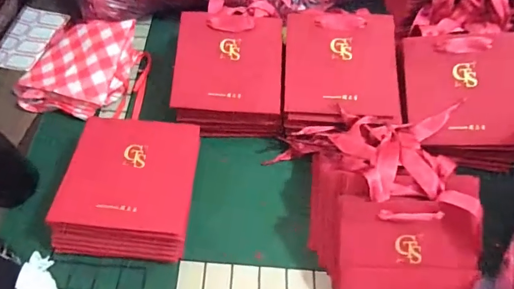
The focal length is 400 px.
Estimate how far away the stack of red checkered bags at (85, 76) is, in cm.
59.8
